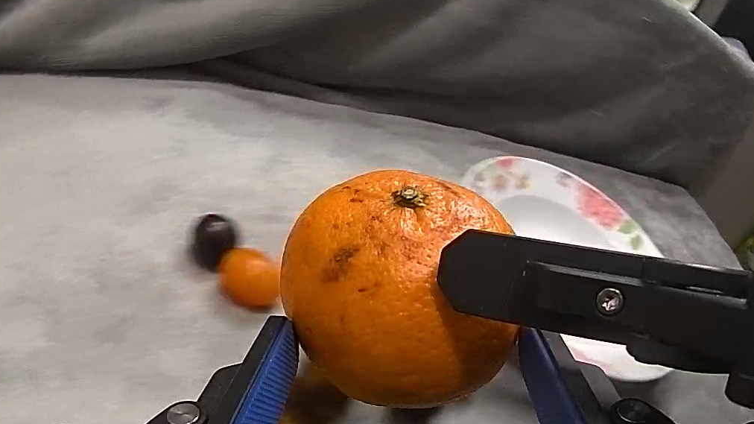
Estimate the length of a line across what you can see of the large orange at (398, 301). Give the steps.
Physical size ≈ 6.5 cm
Opposite edges: (391, 171), (404, 406)
Size in pixels = √((404 - 391)² + (406 - 171)²) = 235 px
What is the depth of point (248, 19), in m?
0.266
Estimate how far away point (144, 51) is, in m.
0.252
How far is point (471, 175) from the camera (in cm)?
28.0
